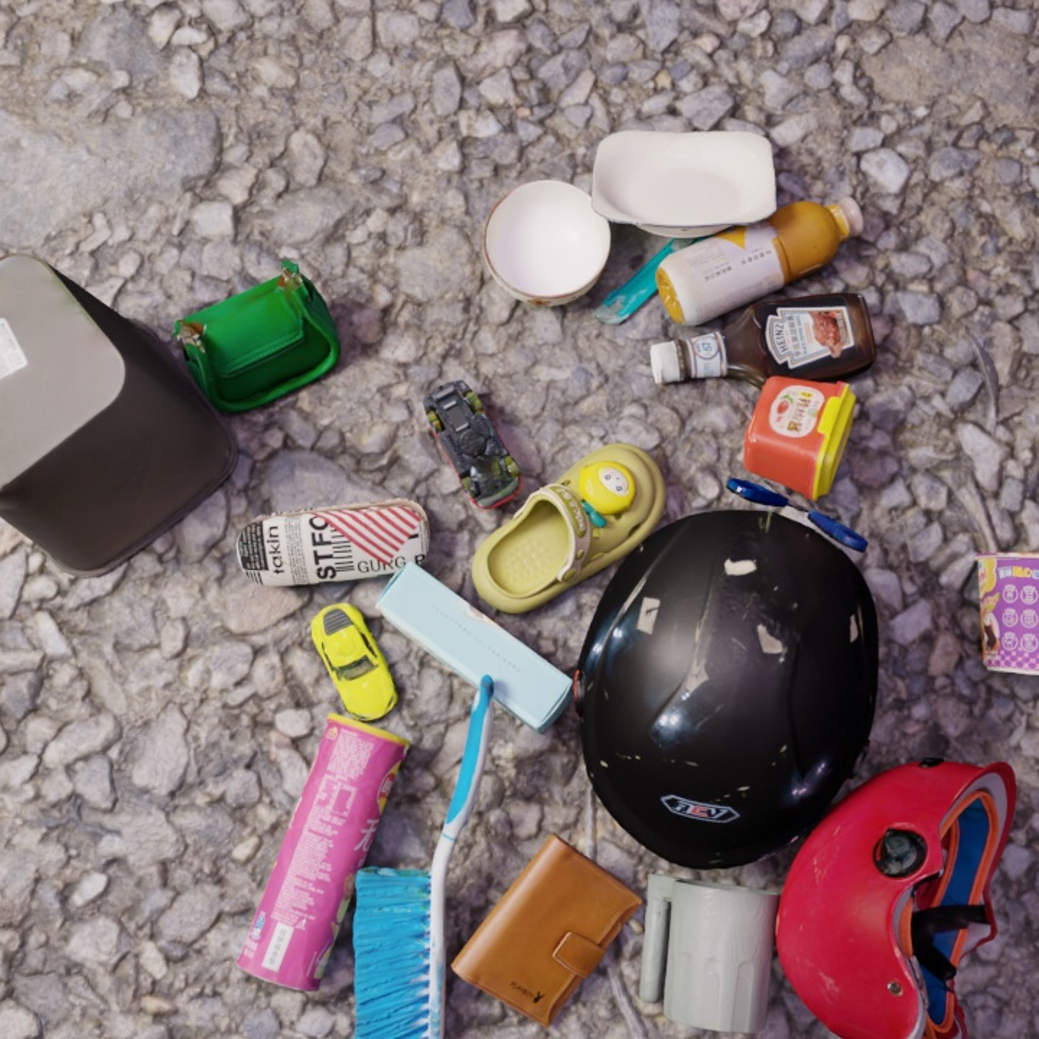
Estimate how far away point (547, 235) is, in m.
1.162
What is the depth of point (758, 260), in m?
1.154
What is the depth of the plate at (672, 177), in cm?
119.3
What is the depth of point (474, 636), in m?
1.081
